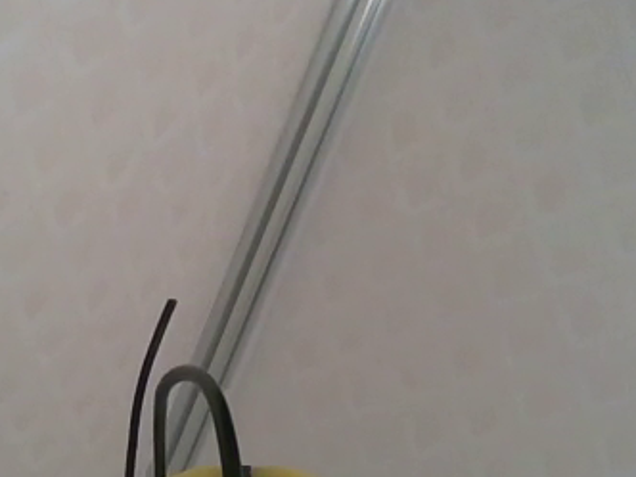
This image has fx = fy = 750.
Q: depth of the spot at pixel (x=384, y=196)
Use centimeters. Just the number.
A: 66.9
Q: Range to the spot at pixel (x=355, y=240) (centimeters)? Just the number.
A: 68.1
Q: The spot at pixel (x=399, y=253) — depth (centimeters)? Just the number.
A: 66.3
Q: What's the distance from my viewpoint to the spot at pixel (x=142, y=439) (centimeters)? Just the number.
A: 73.0
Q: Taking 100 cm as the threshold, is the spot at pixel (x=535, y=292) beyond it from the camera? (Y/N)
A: N
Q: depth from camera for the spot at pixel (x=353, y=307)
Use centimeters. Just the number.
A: 68.1
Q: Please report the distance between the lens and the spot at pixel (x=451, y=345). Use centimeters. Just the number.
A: 63.9
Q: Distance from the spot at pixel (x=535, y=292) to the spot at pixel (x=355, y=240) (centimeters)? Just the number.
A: 16.0
